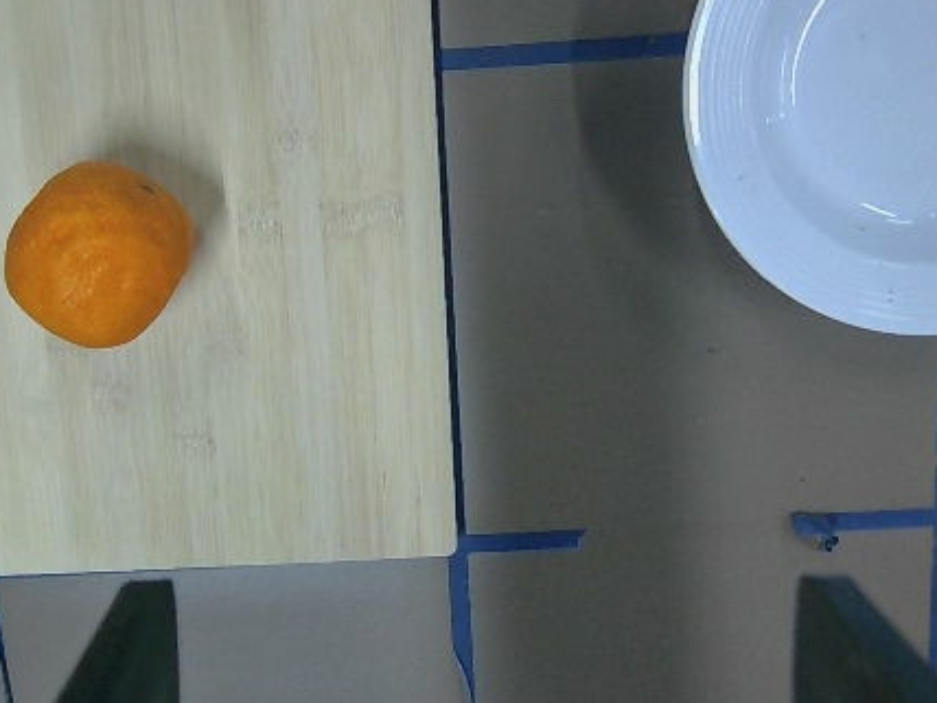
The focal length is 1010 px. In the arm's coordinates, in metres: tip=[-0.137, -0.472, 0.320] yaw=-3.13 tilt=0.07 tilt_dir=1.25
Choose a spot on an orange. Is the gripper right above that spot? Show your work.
Orange: pixel (101, 257)
Going straight down, the gripper lands at: (441, 246)
Gap right in the picture ≈ -0.138 m
Gap up in the picture ≈ 0.008 m
Picture right, in the arm's axes = (cos(yaw), sin(yaw)) = (cos(-3.13), sin(-3.13)) = (-1.000, -0.012)
Picture up, in the arm's axes = (-sin(yaw), cos(yaw)) = (0.012, -1.000)
Move = gap right × picture right + gap up × picture up = -0.138 × (-1.000, -0.012) + 0.008 × (0.012, -1.000) = (0.138, -0.006) m
Target = tip + move = (-0.137, -0.472) + (0.138, -0.006) = (0.001, -0.478) m
Distance to move = √(0.138² + (-0.006)²) = 0.138 m
Lined up (within 0.02 m)? 0.138 ≥ 0.02, so no
